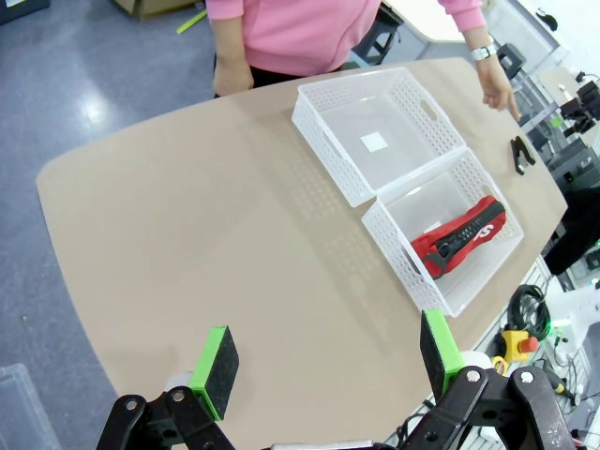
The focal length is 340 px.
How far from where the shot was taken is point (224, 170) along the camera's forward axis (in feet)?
1.636

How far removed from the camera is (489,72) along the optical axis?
602 mm

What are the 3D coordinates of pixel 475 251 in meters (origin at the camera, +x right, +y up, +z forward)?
(0.344, -0.042, 0.612)

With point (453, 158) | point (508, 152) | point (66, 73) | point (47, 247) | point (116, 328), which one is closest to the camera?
point (116, 328)

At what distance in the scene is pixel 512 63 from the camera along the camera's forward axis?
250.1 centimetres

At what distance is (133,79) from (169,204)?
156.3 cm

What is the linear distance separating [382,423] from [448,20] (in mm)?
1375

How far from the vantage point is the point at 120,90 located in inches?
60.14

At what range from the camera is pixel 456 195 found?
0.650m

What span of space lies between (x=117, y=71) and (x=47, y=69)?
1.579ft

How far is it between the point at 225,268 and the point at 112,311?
162 millimetres

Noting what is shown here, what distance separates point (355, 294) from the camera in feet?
1.622

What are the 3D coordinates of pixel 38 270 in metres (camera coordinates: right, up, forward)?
(-1.071, -0.163, 1.085)

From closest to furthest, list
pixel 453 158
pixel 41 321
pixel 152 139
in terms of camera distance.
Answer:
pixel 152 139
pixel 453 158
pixel 41 321

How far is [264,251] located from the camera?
47.3cm

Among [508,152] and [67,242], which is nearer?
[67,242]

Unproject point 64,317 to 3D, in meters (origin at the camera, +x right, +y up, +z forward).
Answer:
(-0.922, -0.337, 1.063)

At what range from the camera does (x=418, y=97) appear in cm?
64.4

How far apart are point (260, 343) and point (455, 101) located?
770 mm

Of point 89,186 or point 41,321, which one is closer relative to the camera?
point 89,186

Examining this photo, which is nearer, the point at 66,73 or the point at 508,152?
the point at 508,152

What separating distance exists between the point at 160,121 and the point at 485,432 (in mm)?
904

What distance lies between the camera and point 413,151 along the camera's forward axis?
651mm
